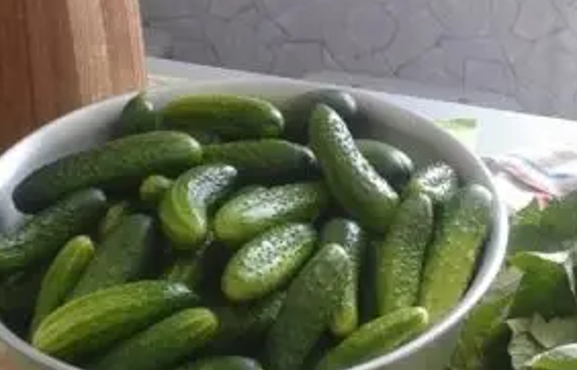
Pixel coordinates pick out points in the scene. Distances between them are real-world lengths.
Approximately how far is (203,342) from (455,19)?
921mm

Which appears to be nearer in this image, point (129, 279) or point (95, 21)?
point (129, 279)

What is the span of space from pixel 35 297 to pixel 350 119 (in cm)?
20

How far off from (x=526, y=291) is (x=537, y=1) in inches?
31.6

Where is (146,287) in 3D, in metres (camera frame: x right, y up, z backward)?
(-0.06, -0.04, -0.54)

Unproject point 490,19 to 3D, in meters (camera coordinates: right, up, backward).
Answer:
(0.21, 0.18, -1.39)

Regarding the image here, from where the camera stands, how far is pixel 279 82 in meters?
0.70

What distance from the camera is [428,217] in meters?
0.59

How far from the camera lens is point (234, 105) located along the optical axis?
0.66 m

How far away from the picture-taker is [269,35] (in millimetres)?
1489

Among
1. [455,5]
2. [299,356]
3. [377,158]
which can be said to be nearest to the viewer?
[299,356]

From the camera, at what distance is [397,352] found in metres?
0.52

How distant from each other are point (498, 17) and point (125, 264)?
893 mm

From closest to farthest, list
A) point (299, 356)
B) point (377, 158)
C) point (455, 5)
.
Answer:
point (299, 356) → point (377, 158) → point (455, 5)

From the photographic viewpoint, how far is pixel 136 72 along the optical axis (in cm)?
73

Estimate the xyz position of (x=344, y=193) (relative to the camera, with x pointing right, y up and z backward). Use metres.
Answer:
(0.03, 0.00, -0.61)

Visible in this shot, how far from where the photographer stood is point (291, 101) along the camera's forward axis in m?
0.68

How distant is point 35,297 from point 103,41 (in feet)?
0.55

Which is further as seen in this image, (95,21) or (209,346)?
(95,21)

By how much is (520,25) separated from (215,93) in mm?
760

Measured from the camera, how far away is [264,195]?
0.60 metres

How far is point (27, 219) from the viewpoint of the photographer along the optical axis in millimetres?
610

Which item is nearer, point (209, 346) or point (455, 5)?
point (209, 346)
